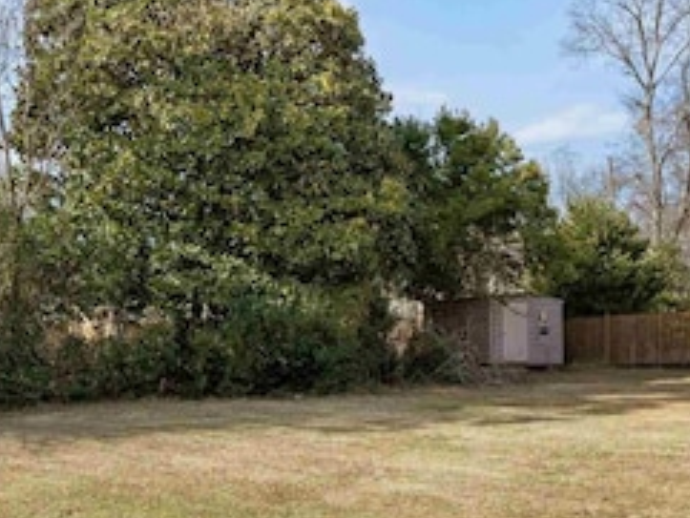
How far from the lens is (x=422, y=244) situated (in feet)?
60.2

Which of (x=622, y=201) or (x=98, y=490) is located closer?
(x=98, y=490)

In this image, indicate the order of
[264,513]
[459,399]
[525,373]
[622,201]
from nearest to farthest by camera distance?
1. [264,513]
2. [459,399]
3. [525,373]
4. [622,201]

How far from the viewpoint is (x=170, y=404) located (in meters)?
13.0

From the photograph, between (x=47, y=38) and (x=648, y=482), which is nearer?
(x=648, y=482)

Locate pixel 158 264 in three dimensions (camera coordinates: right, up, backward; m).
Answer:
(-2.78, -0.12, -14.33)

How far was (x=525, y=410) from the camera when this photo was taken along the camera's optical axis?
11718mm

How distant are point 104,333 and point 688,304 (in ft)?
54.3

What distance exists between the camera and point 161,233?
14.5 m

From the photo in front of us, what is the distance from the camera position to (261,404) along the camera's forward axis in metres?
12.8

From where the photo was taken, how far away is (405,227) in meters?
16.3

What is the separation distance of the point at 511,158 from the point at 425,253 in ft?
8.37

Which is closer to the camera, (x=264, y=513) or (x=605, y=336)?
(x=264, y=513)

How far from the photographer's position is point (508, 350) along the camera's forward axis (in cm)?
2107

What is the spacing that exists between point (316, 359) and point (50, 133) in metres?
5.41

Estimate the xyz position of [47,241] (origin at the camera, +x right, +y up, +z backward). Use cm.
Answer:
(-425, 20, -1375)

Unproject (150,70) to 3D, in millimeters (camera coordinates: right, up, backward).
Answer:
(-2986, 2852, -15069)

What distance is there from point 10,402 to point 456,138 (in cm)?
985

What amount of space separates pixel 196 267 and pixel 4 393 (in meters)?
3.35

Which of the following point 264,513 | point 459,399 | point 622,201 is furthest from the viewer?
point 622,201

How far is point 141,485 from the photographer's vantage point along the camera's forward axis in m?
6.20

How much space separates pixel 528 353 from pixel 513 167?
486 cm

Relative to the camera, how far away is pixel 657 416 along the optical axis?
35.2 ft
